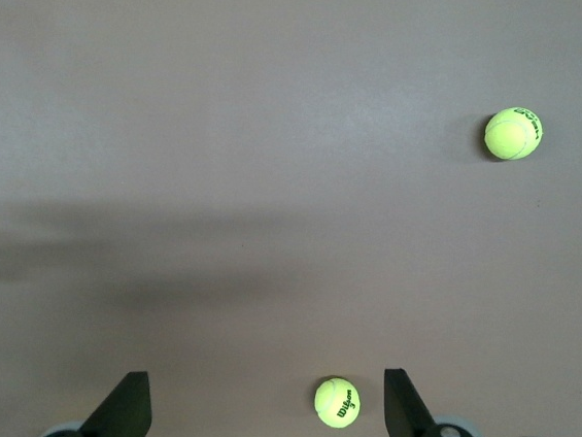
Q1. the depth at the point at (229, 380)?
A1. 63.0cm from the camera.

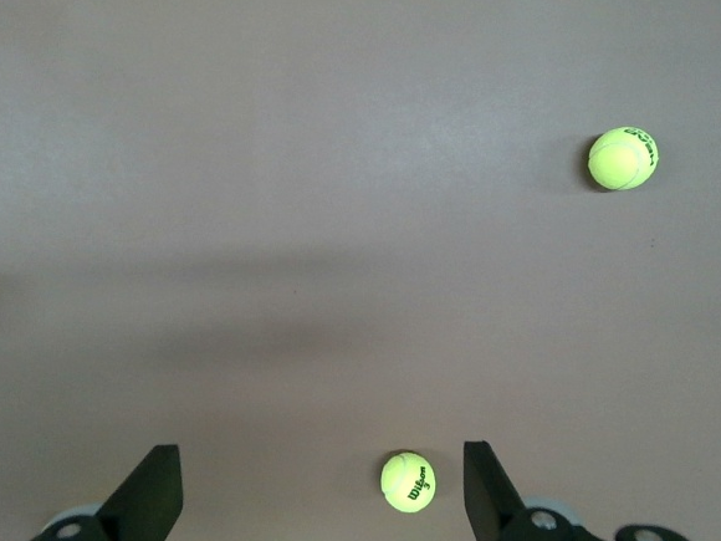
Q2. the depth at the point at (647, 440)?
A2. 61.1cm from the camera.

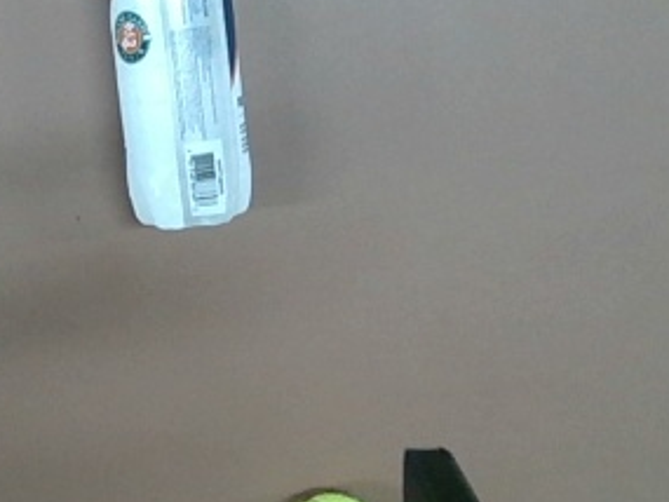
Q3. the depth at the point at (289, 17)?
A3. 55.8cm from the camera.

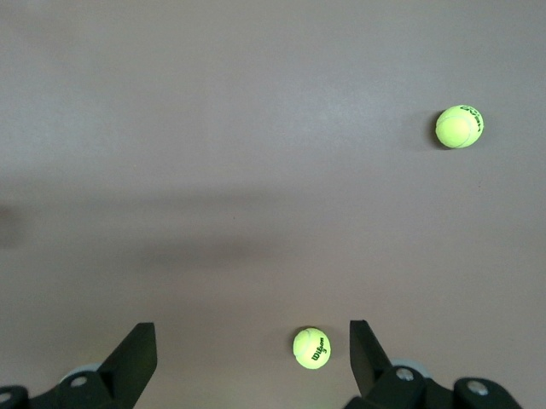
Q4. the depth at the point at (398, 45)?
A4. 52.0cm from the camera.

